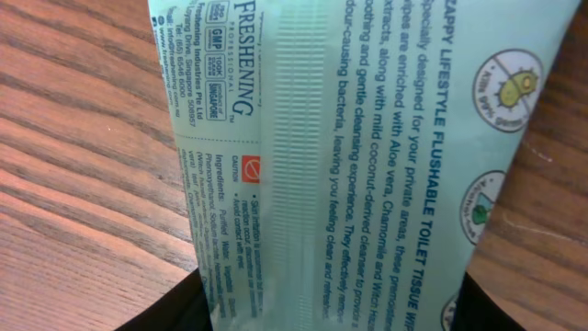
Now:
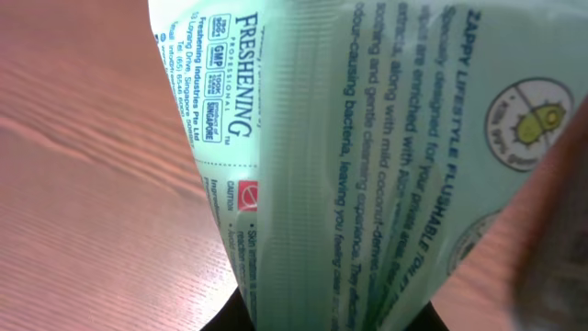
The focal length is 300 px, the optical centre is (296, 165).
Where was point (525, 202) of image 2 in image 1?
out of view
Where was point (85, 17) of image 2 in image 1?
out of view
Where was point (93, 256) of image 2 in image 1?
out of view
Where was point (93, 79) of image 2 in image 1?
out of view
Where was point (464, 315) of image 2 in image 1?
out of view
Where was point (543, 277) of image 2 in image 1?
out of view
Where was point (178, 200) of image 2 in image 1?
[42, 248]
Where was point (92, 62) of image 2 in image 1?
out of view
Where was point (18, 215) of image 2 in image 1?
out of view
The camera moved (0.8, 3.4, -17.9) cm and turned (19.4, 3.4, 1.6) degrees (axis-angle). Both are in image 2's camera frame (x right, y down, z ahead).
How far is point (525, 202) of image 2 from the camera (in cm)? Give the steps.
Same point in image 1: out of view, so can't triangulate
Estimated depth ≈ 25.8 cm
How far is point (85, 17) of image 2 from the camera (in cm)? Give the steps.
Same point in image 1: out of view, so can't triangulate
Estimated depth ≈ 25.6 cm
